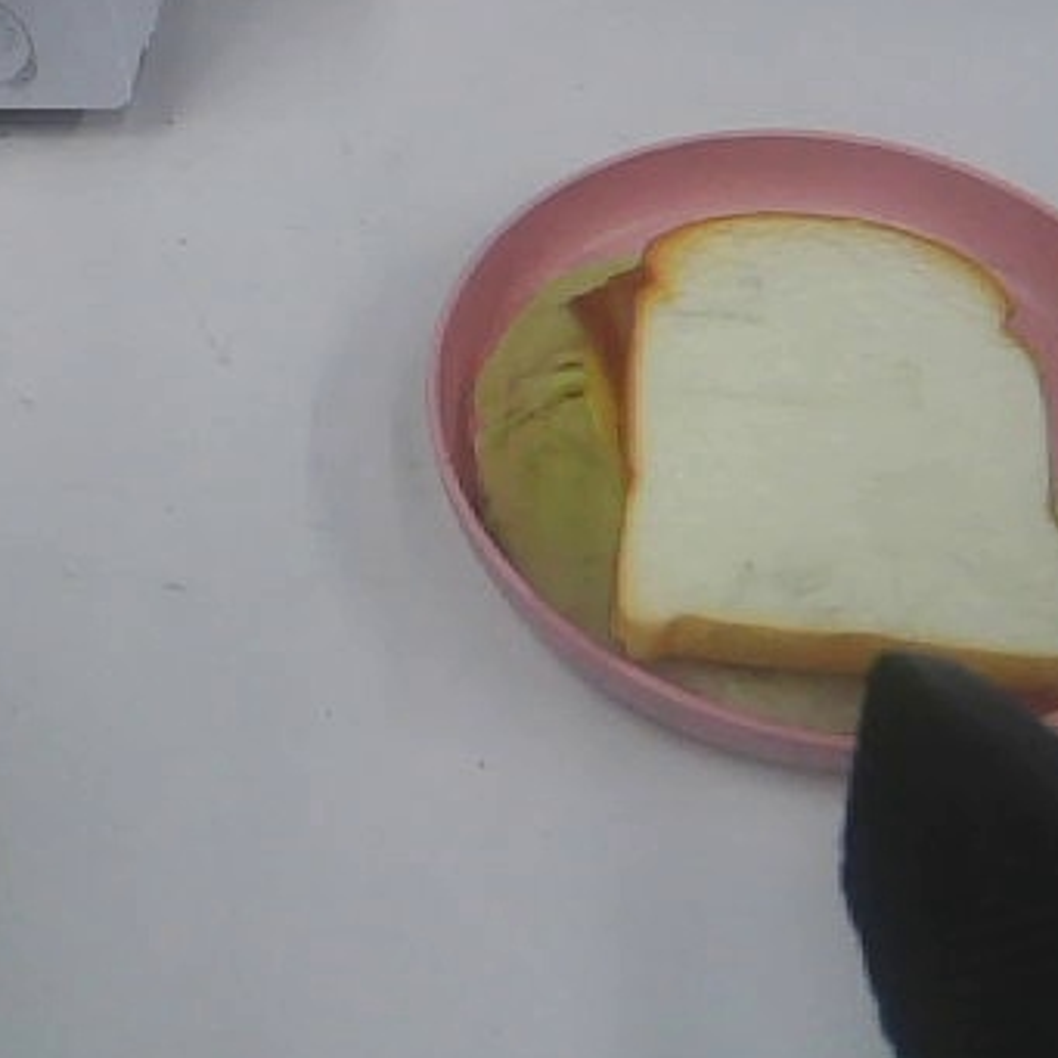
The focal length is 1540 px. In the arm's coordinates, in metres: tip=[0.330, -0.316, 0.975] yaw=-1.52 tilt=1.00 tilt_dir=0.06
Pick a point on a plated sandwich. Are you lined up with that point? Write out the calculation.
Plated sandwich: at (829, 463)
Going straight down, the gripper lands: below the image
Offset right in the image: about 0.107 m
Offset up in the image: about 0.157 m
Image right, in the arm's axes = (cos(yaw), sin(yaw)) = (cos(-1.52), sin(-1.52)) = (0.051, -0.999)
Image up, in the arm's axes = (-sin(yaw), cos(yaw)) = (0.999, 0.051)
Move = offset right * image right + offset up * image up = 0.107 * (0.051, -0.999) + 0.157 * (0.999, 0.051) = (0.162, -0.099) m
Goal = tip + move = (0.330, -0.316) + (0.162, -0.099) = (0.492, -0.415) m
Length of the move = sqrt(0.162^2 + (-0.099)^2) = 0.190 m
Lined up (within 0.02 m)? 0.190 >= 0.02, so no
